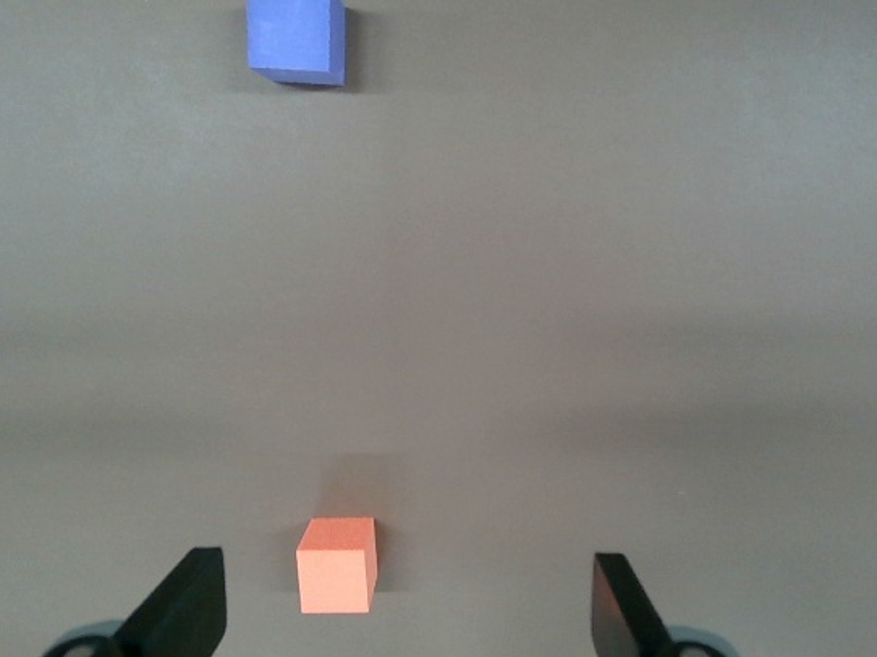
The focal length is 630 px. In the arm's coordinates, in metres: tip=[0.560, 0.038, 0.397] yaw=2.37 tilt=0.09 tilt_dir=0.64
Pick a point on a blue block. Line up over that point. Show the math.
Blue block: at (295, 16)
Spot straight below the gripper: (444, 313)
Gap right in the picture ≈ -0.102 m
Gap up in the picture ≈ 0.228 m
Picture right, in the arm's axes = (cos(yaw), sin(yaw)) = (cos(2.37), sin(2.37)) = (-0.717, 0.697)
Picture up, in the arm's axes = (-sin(yaw), cos(yaw)) = (-0.697, -0.717)
Move = gap right * picture right + gap up * picture up = -0.102 * (-0.717, 0.697) + 0.228 * (-0.697, -0.717) = (-0.086, -0.235) m
Goal = tip + move = (0.560, 0.038) + (-0.086, -0.235) = (0.474, -0.197) m
Length of the move = sqrt((-0.086)^2 + (-0.235)^2) = 0.250 m
Already lined up (within 0.02 m)? 0.250 >= 0.02, so no
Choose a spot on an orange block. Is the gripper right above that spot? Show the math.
Orange block: at (338, 544)
Spot straight below the gripper: (444, 313)
Gap right in the picture ≈ -0.096 m
Gap up in the picture ≈ -0.198 m
Picture right, in the arm's axes = (cos(yaw), sin(yaw)) = (cos(2.37), sin(2.37)) = (-0.717, 0.697)
Picture up, in the arm's axes = (-sin(yaw), cos(yaw)) = (-0.697, -0.717)
Move = gap right * picture right + gap up * picture up = -0.096 * (-0.717, 0.697) + (-0.198) * (-0.697, -0.717) = (0.207, 0.075) m
Goal = tip + move = (0.560, 0.038) + (0.207, 0.075) = (0.767, 0.113) m
Length of the move = sqrt(0.207^2 + 0.075^2) = 0.220 m
Lined up (within 0.02 m)? 0.220 >= 0.02, so no
